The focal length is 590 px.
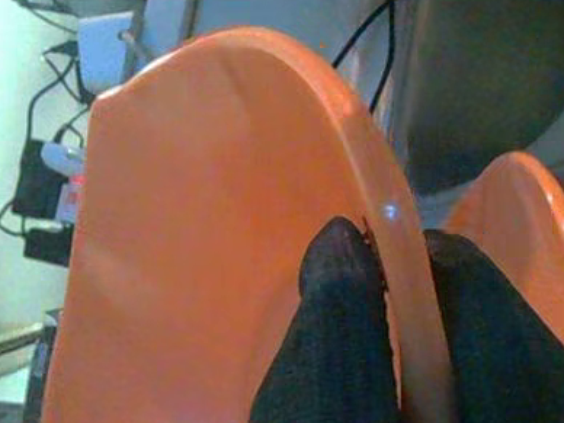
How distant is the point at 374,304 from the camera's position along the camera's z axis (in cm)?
7.1

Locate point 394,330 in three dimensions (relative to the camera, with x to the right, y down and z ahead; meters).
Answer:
(0.014, 0.015, 0.071)

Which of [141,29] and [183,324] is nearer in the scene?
[183,324]

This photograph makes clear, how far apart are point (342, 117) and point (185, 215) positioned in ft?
0.360

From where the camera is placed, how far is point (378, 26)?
0.563 meters

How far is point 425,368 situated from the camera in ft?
0.220

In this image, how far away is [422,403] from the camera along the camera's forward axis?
0.215 feet

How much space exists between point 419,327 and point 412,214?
0.016 metres

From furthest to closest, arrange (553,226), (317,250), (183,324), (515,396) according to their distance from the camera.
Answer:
1. (183,324)
2. (553,226)
3. (317,250)
4. (515,396)

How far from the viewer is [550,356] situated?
2.47 inches

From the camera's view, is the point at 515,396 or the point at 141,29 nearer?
the point at 515,396

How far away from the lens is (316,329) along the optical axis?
0.225ft

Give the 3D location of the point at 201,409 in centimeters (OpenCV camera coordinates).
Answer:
(-2.8, 7.0, 21.1)

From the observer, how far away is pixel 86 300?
21.9 cm

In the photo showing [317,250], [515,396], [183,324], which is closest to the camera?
[515,396]

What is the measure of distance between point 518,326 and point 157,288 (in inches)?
6.25

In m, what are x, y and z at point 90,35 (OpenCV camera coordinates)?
(-0.171, -0.159, 0.550)

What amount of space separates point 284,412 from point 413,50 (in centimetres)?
46.9

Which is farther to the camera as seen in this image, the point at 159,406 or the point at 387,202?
the point at 159,406

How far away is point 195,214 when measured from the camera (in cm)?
18.4

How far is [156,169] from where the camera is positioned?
181mm

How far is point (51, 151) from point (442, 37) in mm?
379
